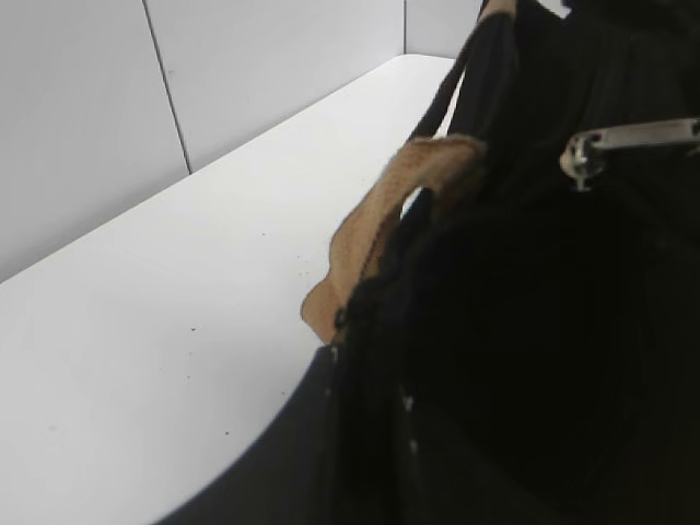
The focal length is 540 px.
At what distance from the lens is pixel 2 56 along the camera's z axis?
0.36 metres
